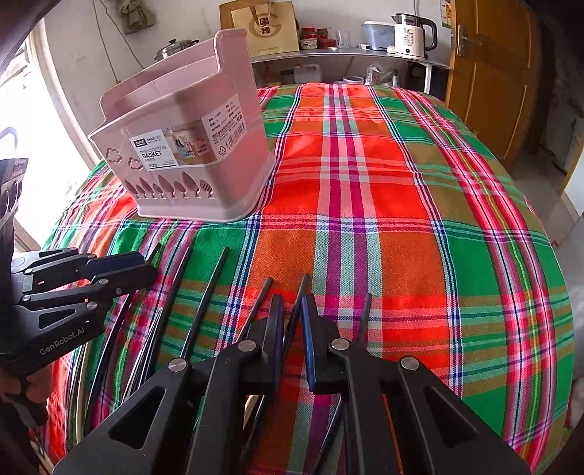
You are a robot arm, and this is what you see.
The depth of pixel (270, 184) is 0.19 metres.
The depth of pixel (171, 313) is 0.14 metres.
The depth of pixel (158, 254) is 0.17 metres.
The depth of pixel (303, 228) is 0.16 metres.
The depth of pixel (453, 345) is 0.10 metres.
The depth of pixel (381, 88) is 0.34 metres.
